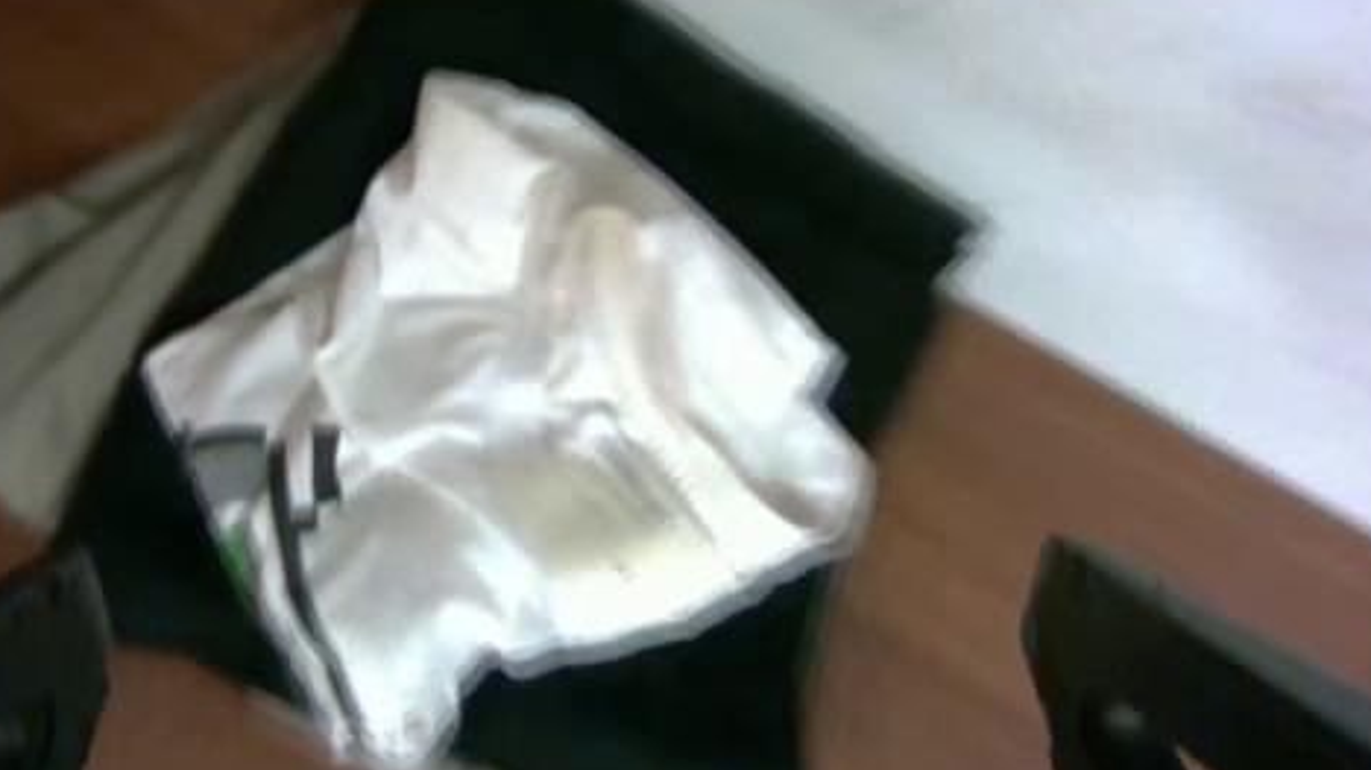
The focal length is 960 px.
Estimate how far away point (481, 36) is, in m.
0.367
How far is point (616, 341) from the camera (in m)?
0.311
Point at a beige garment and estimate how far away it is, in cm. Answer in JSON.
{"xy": [39, 300], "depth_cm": 33.5}
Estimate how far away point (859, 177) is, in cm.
37.5
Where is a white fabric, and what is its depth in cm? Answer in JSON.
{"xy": [560, 367], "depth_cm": 31.6}
